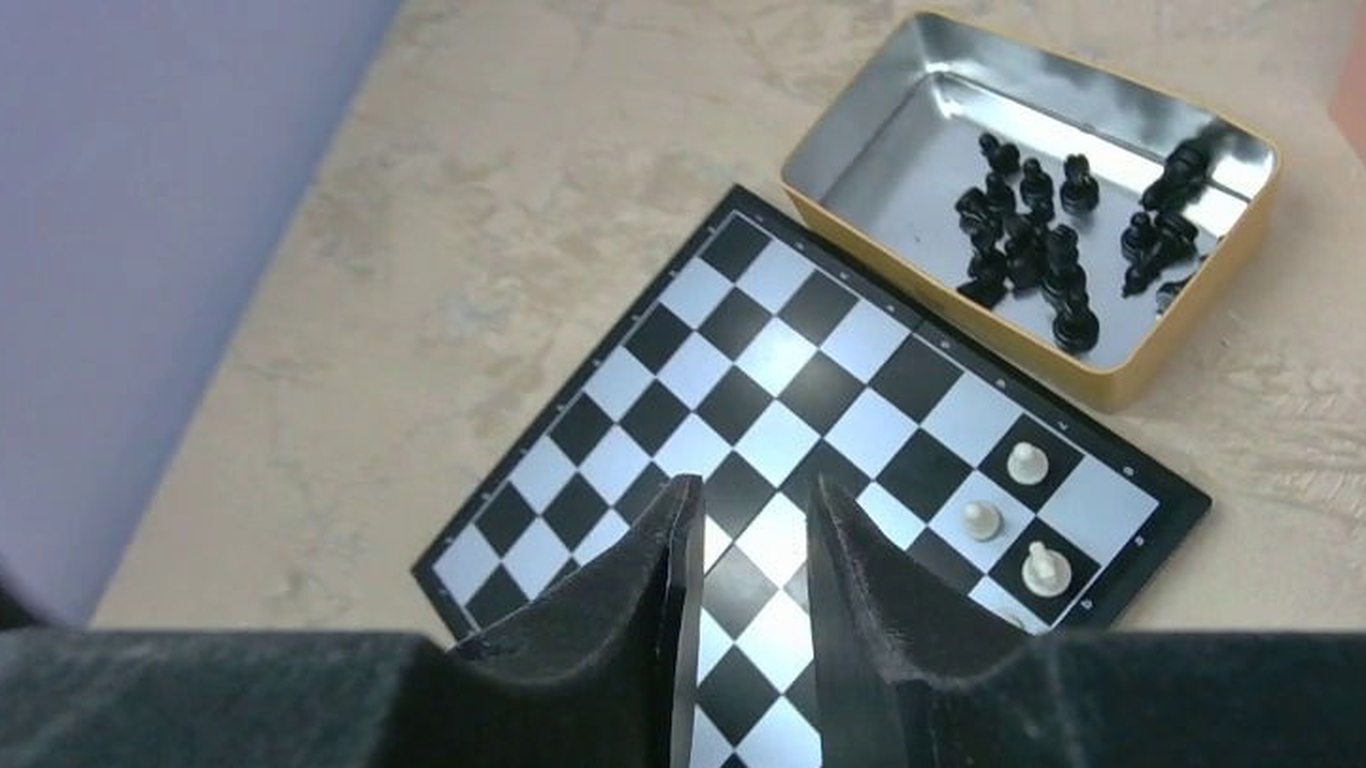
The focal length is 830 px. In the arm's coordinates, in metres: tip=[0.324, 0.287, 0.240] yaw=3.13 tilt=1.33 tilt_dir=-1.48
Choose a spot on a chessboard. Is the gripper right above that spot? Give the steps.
Chessboard: pixel (772, 375)
Where the gripper would land: (981, 643)
Error right in the image ≈ -0.083 m
Error up in the image ≈ 0.129 m
Image right, in the arm's axes = (cos(yaw), sin(yaw)) = (cos(3.13), sin(3.13)) = (-1.000, 0.012)
Image up, in the arm's axes = (-sin(yaw), cos(yaw)) = (-0.012, -1.000)
Move = error right × image right + error up × image up = -0.083 × (-1.000, 0.012) + 0.129 × (-0.012, -1.000) = (0.081, -0.130) m
New position = tip + move = (0.324, 0.287) + (0.081, -0.130) = (0.405, 0.157) m
Distance to move = √(0.081² + (-0.130)²) = 0.153 m
Lined up (within 0.02 m)? 0.153 ≥ 0.02, so no
